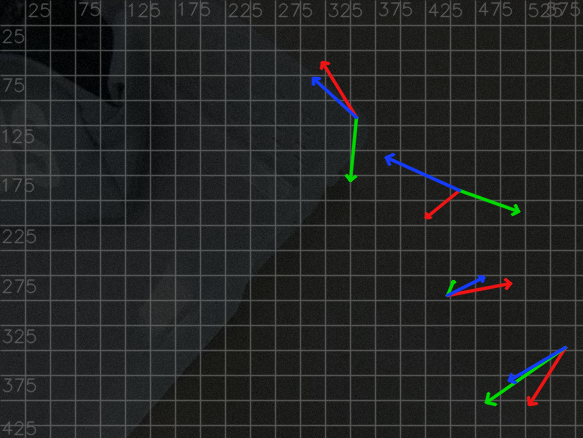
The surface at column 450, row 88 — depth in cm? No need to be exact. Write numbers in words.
twenty-eight centimetres

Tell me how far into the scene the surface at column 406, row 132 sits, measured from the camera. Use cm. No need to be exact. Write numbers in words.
twenty-seven centimetres

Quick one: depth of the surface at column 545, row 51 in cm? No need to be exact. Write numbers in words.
twenty-eight centimetres

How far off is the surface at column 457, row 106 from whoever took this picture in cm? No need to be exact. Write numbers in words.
twenty-seven centimetres

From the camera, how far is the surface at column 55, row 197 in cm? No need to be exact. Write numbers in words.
twenty-three centimetres

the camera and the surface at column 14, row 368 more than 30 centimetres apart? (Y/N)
N

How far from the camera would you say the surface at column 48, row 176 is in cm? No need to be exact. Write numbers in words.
twenty-two centimetres

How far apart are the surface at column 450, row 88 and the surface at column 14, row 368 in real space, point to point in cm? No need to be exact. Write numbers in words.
twenty-two centimetres

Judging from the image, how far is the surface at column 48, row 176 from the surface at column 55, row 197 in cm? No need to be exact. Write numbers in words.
one centimetre

